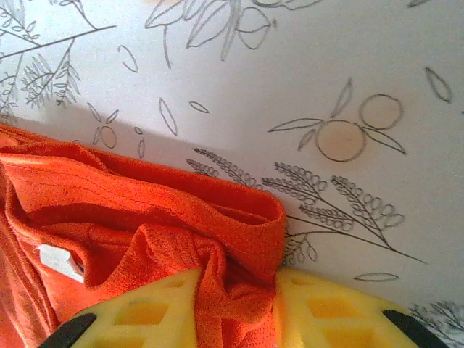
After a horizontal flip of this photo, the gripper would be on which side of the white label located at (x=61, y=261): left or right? Left
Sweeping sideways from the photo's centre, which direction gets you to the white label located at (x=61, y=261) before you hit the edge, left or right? Left
